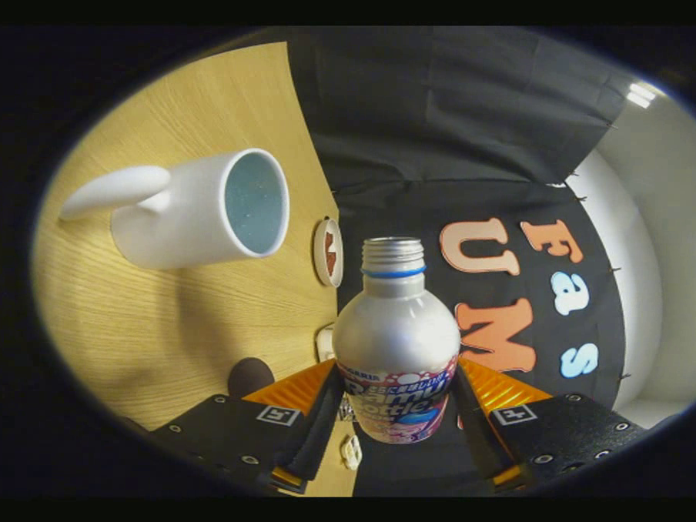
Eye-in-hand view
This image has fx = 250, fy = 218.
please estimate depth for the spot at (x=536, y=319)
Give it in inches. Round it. The spot at (x=536, y=319) is at a depth of 27 in.
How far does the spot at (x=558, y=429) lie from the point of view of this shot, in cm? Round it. From the viewpoint of this photo, the spot at (x=558, y=429) is 4 cm away.
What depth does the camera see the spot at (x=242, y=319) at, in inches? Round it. The camera sees the spot at (x=242, y=319) at a depth of 11 in.
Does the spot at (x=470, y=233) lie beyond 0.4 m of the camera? yes
